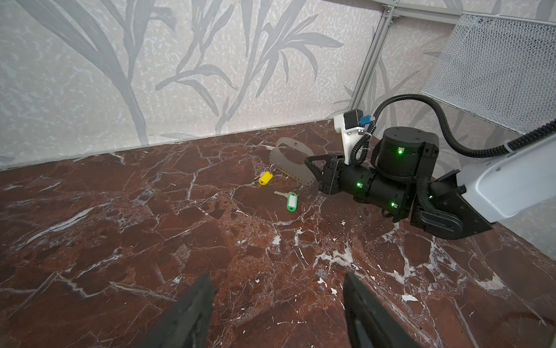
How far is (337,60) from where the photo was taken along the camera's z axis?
71.7 centimetres

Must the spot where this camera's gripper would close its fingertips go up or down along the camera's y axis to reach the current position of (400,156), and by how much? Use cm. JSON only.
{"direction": "up", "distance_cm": 7.3}

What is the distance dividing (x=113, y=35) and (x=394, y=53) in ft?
2.74

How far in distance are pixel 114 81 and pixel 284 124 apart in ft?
1.67

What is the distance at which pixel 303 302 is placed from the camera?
30.6 cm

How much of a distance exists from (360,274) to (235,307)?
22.0cm

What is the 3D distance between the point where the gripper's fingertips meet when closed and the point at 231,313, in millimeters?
241

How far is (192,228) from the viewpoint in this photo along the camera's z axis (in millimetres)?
368

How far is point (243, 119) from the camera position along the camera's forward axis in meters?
0.66

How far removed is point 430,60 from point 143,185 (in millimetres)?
885

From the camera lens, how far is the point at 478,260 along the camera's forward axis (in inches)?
16.20

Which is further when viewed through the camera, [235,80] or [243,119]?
[243,119]

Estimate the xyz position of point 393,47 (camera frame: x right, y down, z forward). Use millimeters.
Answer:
(420, -424, 705)

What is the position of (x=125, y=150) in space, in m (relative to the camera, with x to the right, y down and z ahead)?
(-0.382, -0.054, 0.493)

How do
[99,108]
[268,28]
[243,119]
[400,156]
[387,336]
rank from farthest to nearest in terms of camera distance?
[243,119], [268,28], [99,108], [400,156], [387,336]

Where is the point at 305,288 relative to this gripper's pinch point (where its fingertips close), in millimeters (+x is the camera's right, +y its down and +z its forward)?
(47, 125, 226)

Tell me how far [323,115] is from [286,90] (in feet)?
0.76

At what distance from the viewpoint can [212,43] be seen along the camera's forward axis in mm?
494

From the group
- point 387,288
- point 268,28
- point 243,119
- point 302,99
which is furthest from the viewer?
point 302,99

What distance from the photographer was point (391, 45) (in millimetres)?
710

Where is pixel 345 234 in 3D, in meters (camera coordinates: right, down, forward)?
(0.143, 0.120, 0.409)

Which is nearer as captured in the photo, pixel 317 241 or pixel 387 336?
pixel 387 336

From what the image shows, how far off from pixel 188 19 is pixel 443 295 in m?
0.73

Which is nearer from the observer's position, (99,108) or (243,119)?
(99,108)

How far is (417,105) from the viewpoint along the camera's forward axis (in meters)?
0.68

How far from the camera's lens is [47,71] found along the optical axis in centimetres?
38.2

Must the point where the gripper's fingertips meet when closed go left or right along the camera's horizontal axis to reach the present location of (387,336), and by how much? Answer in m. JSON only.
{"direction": "right", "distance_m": 0.034}
